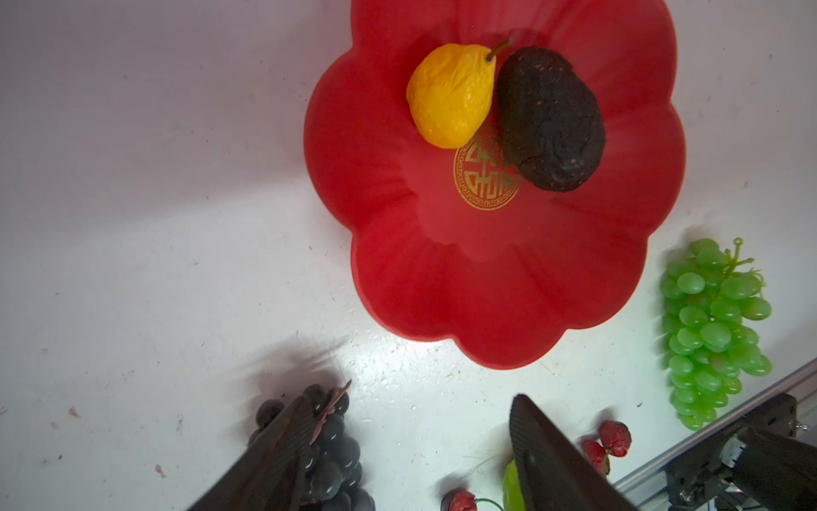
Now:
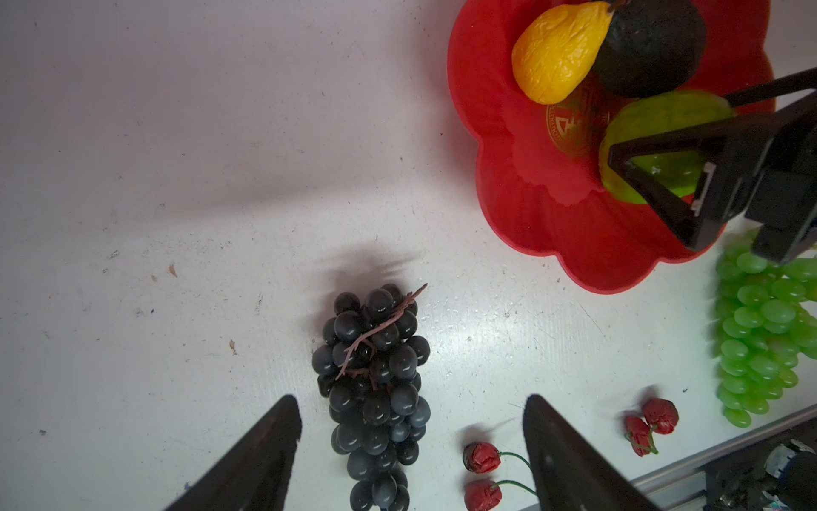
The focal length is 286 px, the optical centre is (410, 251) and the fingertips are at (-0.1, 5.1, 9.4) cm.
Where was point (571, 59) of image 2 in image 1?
[459, 109]
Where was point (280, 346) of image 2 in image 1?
[212, 459]
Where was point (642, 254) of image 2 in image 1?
[551, 319]
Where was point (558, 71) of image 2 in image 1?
[448, 122]
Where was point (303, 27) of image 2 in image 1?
[166, 127]
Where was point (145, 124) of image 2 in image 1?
out of view
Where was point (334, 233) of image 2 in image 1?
[249, 338]
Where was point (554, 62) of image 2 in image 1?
[442, 112]
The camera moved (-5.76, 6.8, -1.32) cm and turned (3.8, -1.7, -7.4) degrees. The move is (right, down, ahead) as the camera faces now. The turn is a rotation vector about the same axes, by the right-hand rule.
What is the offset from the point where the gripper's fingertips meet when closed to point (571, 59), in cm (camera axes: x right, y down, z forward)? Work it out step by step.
Same point in image 1: (459, 109)
Lens distortion: small
Without the rotation = (459, 109) rotated by (-3.8, 1.7, 7.4) degrees = (483, 139)
Parallax in x = 483 - 571 = -88 px
Pixels from centre = 483 - 410 = 73 px
Depth = (focal length * move right - pixels from centre * move ahead) / parallax = (286 * (-5.76) - 73 * (-1.32)) / (-88) = (-1647.36 - (-96.36)) / (-88) = -1551 / (-88) = 17.6 cm
Right of the camera ~ 9.9 cm
Down from the camera ~ -11.0 cm
Offset = (right, down, depth) - fingertips = (9.9, -11.0, 17.6) - (-0.1, 5.1, 9.4) = (10.0, -16.1, 8.2) cm
Between the fingers? no
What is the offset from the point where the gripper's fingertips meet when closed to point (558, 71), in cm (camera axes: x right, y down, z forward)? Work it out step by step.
Same point in image 1: (448, 122)
Lens distortion: small
Without the rotation = (448, 122) rotated by (-3.8, 1.7, 7.4) degrees = (470, 150)
Parallax in x = 470 - 558 = -88 px
Pixels from centre = 470 - 410 = 60 px
Depth = (focal length * move right - pixels from centre * move ahead) / parallax = (286 * (-5.76) - 60 * (-1.32)) / (-88) = (-1647.36 - (-79.2)) / (-88) = -1568.16 / (-88) = 17.8 cm
Right of the camera ~ 9.2 cm
Down from the camera ~ -10.5 cm
Offset = (right, down, depth) - fingertips = (9.2, -10.5, 17.8) - (-0.1, 5.1, 9.4) = (9.3, -15.6, 8.4) cm
Between the fingers? no
